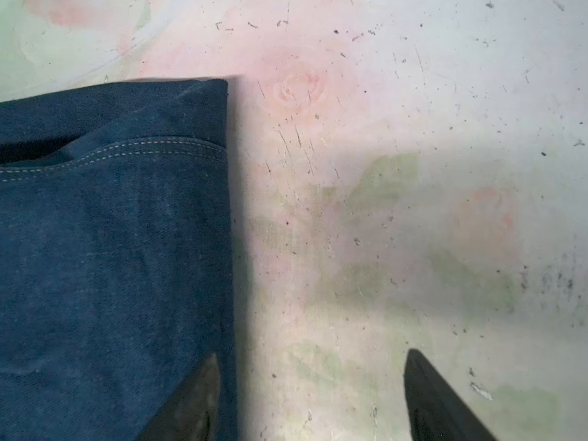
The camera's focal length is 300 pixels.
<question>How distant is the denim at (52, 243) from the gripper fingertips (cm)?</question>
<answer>Measured from the fingertips, the denim at (52, 243) is 15.6 cm away.</answer>
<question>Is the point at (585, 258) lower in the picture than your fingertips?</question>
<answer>No.</answer>
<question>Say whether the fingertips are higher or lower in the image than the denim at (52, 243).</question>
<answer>The fingertips are lower in the image.</answer>
